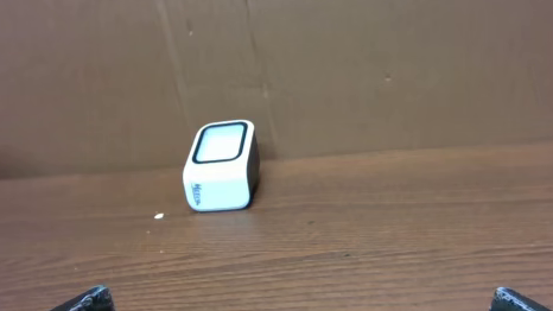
Please report the distance between the lens and the surface at (341, 151). (Unit: cm) No need to be exact. 64
Please verify whether the lens is less than 110 centimeters from the brown cardboard wall @ (398, 50). yep
what depth is the scanner @ (221, 166) at
(Unit: cm) No need to be exact. 52
I'm trying to figure out if the surface at (317, 82) or the surface at (350, 207) is closer to the camera. Which? surface at (350, 207)
What's the distance between the brown cardboard wall @ (398, 50) and the scanner @ (221, 166)? (Unit: cm) No need to be exact. 30
Need depth of the surface at (160, 223) from the camera. (Unit: cm) No need to be exact. 53
Calculate the distance from the surface at (160, 223) to the surface at (317, 82). (Unit: cm) No need to be exact. 31
